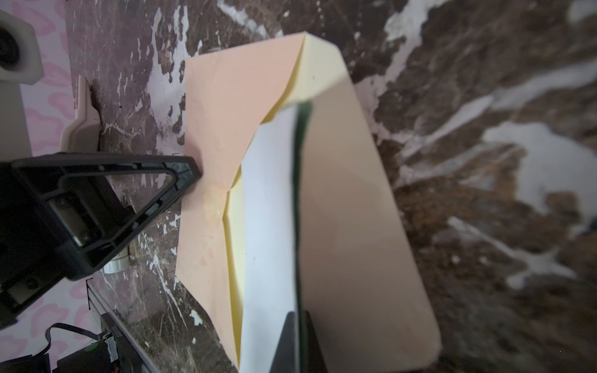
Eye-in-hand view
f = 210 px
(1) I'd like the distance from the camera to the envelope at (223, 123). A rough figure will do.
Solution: By my estimate, the envelope at (223, 123) is 12 centimetres from the camera.
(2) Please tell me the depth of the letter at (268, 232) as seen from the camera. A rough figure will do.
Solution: The depth of the letter at (268, 232) is 10 centimetres.
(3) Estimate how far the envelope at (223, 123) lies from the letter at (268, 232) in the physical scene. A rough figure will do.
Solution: Measured point to point, the letter at (268, 232) and the envelope at (223, 123) are 7 centimetres apart.
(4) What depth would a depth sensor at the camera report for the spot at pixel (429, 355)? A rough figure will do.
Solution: In this image, the depth of the spot at pixel (429, 355) is roughly 7 centimetres.
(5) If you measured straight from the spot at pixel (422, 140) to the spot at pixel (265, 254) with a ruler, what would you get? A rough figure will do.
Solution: The distance separating the spot at pixel (422, 140) and the spot at pixel (265, 254) is roughly 8 centimetres.
